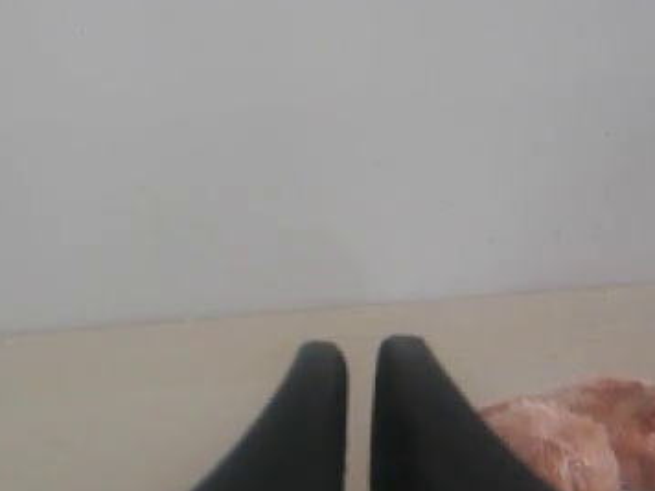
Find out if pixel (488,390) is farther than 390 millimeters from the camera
Yep
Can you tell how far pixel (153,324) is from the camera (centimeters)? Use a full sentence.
Pixel (153,324) appears at a camera distance of 70.1 centimeters.
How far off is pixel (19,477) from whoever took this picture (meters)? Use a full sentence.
The distance between the lens and pixel (19,477) is 0.532 meters.
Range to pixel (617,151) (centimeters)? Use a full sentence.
Pixel (617,151) has a depth from the camera of 65.3 centimeters.
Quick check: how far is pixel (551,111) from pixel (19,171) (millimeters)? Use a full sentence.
Taking depth into account, pixel (551,111) and pixel (19,171) are 382 millimeters apart.
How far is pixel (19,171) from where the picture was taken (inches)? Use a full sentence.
Pixel (19,171) lies at roughly 25.7 inches from the camera.
